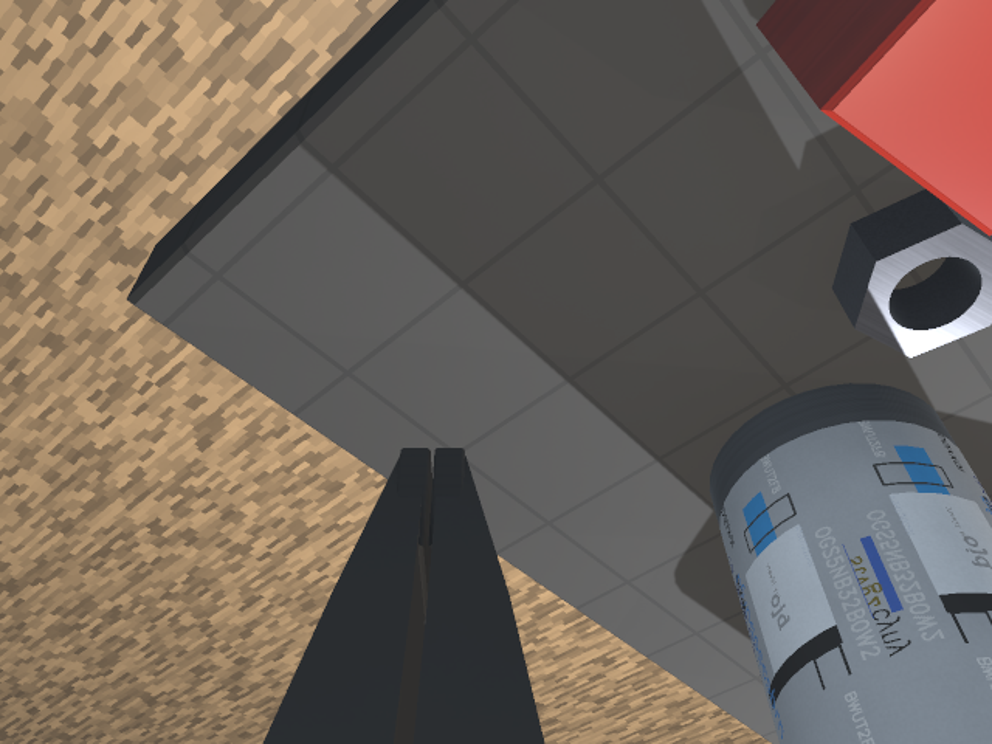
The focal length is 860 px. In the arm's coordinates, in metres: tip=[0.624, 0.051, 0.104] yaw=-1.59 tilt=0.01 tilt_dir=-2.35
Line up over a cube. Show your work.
Cube: at (902, 84)
Spot straight below the gripper: (446, 253)
Offset right in the picture ≈ 0.075 m
Offset up in the picture ≈ 0.058 m
Picture right, in the arm's axes = (cos(yaw), sin(yaw)) = (cos(-1.59), sin(-1.59)) = (-0.019, -1.000)
Picture up, in the arm's axes = (-sin(yaw), cos(yaw)) = (1.000, -0.019)
Move = offset right × picture right + offset up × picture up = 0.075 × (-0.019, -1.000) + 0.058 × (1.000, -0.019) = (0.057, -0.076) m
Target = tip + move = (0.624, 0.051) + (0.057, -0.076) = (0.681, -0.025) m
Length of the move = √(0.057² + (-0.076)²) = 0.095 m
Lined up before moving (within 0.02 m)? 0.095 ≥ 0.02, so no
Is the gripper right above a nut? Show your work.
Nut: at (923, 303)
Spot straight below the gripper: (446, 253)
Offset right in the picture ≈ 0.116 m
Offset up in the picture ≈ -0.011 m
Picture right, in the arm's axes = (cos(yaw), sin(yaw)) = (cos(-1.59), sin(-1.59)) = (-0.019, -1.000)
Picture up, in the arm's axes = (-sin(yaw), cos(yaw)) = (1.000, -0.019)
Move = offset right × picture right + offset up × picture up = 0.116 × (-0.019, -1.000) + (-0.011) × (1.000, -0.019) = (-0.013, -0.116) m
Target = tip + move = (0.624, 0.051) + (-0.013, -0.116) = (0.611, -0.065) m
Length of the move = √((-0.013)² + (-0.116)²) = 0.117 m
Lined up (within 0.02 m)? 0.117 ≥ 0.02, so no
